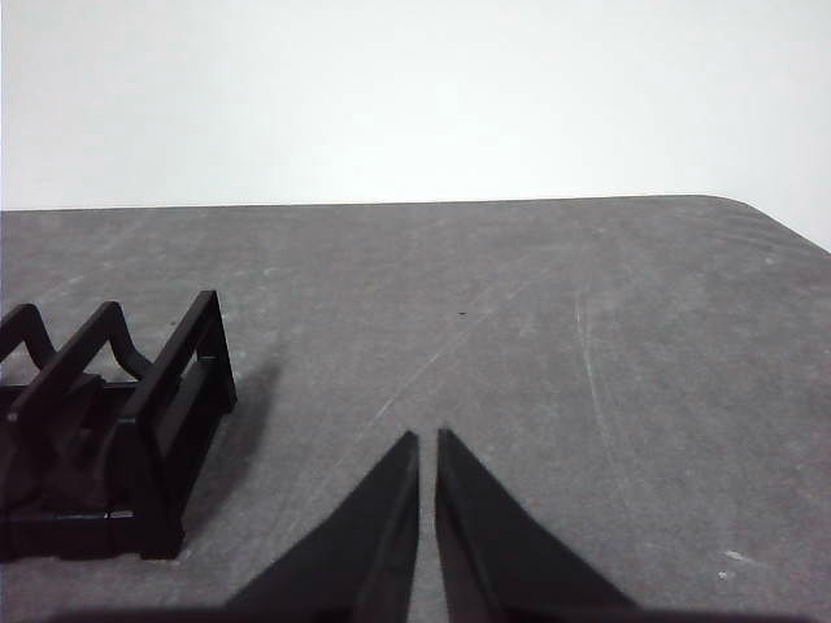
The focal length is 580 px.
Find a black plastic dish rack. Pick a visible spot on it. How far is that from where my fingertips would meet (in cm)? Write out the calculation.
Where the fingertips would meet: pixel (430, 450), depth ≈ 12.3 cm
Black plastic dish rack: pixel (91, 487), depth ≈ 26.8 cm
Ahead = object depth - fingertip depth = 26.8 - 12.3 = 14.5 cm
Right of the fingertips ≈ -15.3 cm
Down from the fingertips ≈ 5.1 cm
Total distance = sqrt(ahead^2 + right^2 + down^2) = sqrt(14.5^2 + (-15.3)^2 + 5.1^2) = 21.7 cm
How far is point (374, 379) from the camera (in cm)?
38.9
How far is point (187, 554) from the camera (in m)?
0.268
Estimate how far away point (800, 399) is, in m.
0.371
